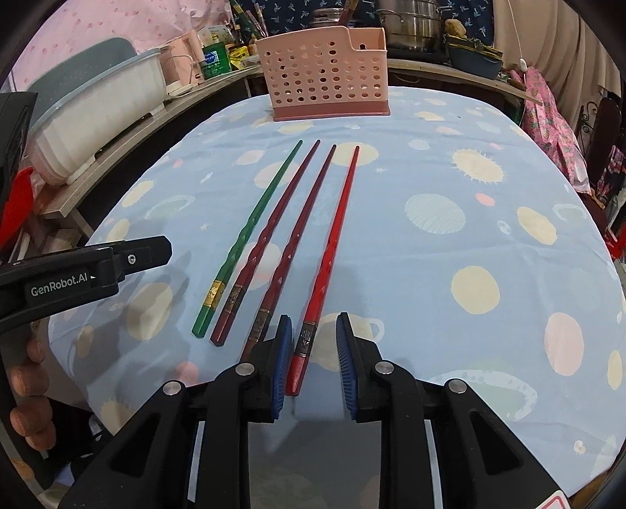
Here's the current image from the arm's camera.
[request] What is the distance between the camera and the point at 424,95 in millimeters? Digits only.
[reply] 370
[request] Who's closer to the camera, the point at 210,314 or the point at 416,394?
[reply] point at 416,394
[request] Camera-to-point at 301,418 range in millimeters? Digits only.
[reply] 101
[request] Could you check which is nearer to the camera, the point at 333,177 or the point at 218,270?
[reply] point at 218,270
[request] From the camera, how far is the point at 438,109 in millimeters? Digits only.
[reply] 312
